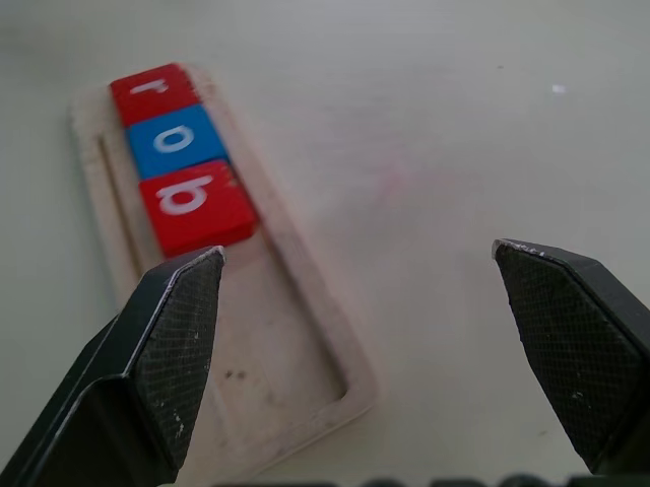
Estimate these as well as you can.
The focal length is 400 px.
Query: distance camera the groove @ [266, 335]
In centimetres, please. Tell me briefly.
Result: 12.0 centimeters, roughly.
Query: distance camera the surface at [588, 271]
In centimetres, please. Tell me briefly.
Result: Approximately 7.2 centimeters.
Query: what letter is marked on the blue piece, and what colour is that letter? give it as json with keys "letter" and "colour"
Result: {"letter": "o", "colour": "white"}
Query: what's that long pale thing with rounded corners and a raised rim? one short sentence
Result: it's a shallow wooden tray.
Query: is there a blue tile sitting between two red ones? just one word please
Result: yes
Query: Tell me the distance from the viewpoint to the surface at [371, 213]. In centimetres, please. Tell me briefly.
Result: Around 14.5 centimeters.
